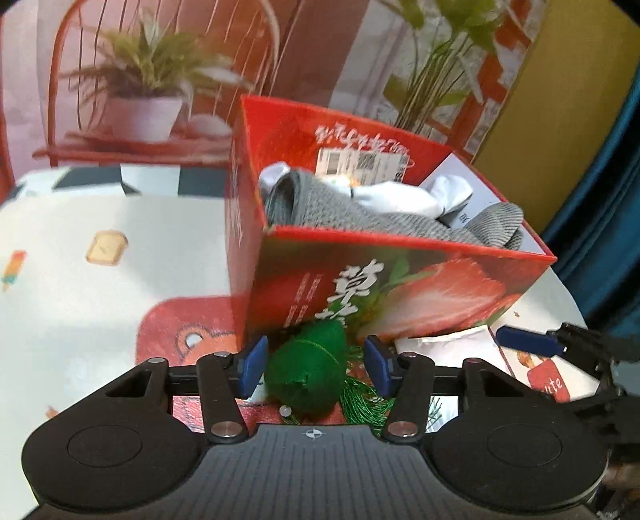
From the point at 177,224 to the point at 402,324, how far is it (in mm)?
232

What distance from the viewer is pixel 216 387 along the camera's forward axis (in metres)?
0.078

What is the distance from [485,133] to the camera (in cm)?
55.6

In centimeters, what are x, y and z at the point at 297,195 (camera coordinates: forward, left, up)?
(15.5, 1.0, 3.8)

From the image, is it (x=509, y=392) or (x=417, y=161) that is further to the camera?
(x=417, y=161)

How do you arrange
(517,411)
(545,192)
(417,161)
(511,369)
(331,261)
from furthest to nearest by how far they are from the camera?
1. (545,192)
2. (417,161)
3. (511,369)
4. (331,261)
5. (517,411)

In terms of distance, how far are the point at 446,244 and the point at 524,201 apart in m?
0.653

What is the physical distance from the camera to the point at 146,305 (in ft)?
0.679

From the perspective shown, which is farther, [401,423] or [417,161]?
[417,161]

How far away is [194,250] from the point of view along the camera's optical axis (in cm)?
26.4

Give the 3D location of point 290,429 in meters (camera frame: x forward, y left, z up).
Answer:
(0.060, 0.006, -0.036)

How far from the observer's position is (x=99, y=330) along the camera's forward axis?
176 mm

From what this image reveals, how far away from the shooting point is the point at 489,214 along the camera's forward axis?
0.258 metres

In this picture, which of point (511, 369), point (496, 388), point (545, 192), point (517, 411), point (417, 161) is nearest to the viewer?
point (517, 411)

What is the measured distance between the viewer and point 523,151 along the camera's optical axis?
54.2cm

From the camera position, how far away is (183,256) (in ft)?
0.835

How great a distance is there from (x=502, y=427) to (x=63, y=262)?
1.027ft

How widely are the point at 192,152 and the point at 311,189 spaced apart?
1.359ft

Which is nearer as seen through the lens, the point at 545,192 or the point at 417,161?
the point at 417,161

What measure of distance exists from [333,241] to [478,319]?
225 millimetres

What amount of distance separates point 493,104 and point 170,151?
66.0 centimetres

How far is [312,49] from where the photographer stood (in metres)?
0.385

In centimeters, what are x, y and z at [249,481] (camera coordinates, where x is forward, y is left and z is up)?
(4.3, 1.2, -3.9)
